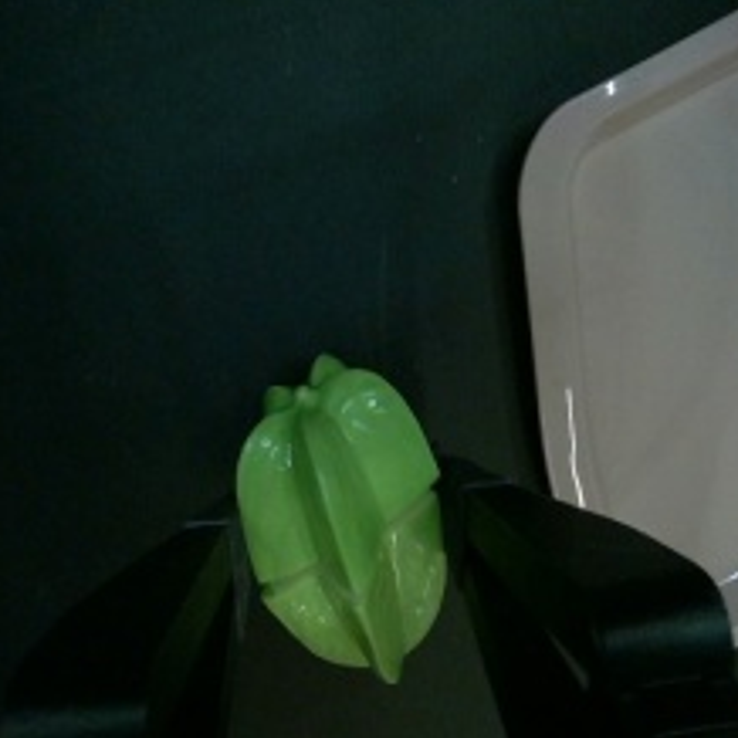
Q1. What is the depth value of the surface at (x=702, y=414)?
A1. 17.9 cm

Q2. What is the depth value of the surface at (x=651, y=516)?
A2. 18.5 cm

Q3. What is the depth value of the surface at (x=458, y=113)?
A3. 15.1 cm

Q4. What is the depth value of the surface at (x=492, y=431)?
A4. 17.1 cm

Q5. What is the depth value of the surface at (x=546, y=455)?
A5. 17.1 cm

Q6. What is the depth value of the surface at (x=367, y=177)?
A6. 15.2 cm

